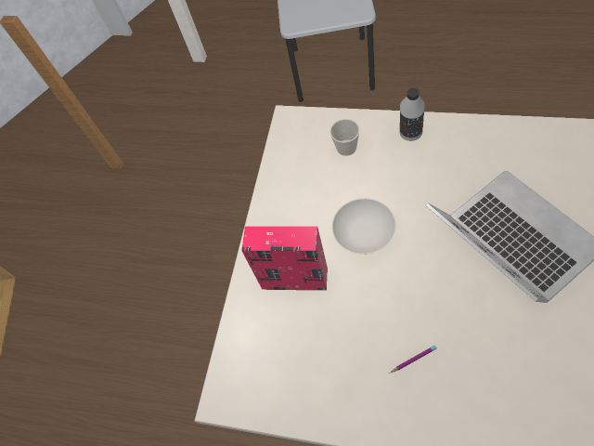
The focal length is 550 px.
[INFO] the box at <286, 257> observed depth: 3.9 ft
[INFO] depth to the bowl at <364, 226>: 4.6 ft
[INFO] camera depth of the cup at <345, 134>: 5.0 ft
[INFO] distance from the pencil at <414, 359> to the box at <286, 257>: 1.2 ft
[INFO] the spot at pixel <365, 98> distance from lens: 9.4 ft
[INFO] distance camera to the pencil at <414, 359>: 4.0 ft
